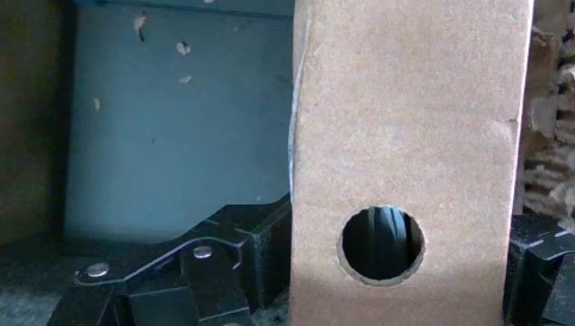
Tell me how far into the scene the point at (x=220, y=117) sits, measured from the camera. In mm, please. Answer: 372mm.
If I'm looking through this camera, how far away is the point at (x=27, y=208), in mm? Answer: 399mm.
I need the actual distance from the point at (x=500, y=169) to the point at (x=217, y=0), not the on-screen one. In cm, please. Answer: 27.5cm.
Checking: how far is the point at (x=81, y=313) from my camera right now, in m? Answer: 0.099m.
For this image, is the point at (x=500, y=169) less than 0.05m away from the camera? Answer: No.
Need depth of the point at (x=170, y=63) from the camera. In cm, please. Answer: 37.0cm.
